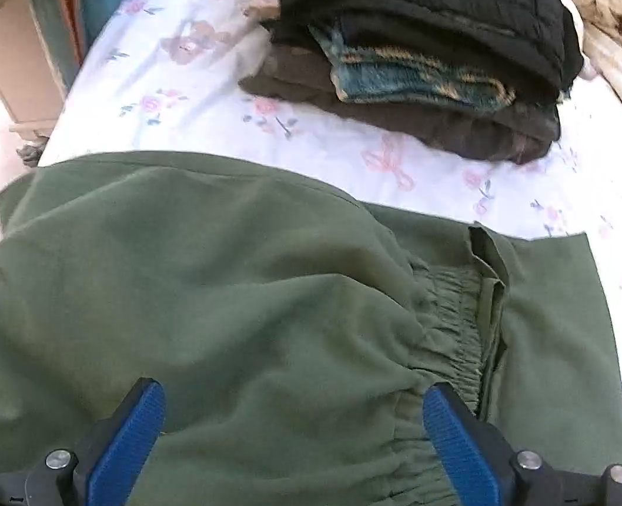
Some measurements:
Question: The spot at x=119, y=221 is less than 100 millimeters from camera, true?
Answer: no

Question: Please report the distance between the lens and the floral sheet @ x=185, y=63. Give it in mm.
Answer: about 273 millimeters

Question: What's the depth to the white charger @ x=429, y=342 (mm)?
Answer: no white charger in this image

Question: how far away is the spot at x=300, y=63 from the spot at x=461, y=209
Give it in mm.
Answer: about 169 millimeters

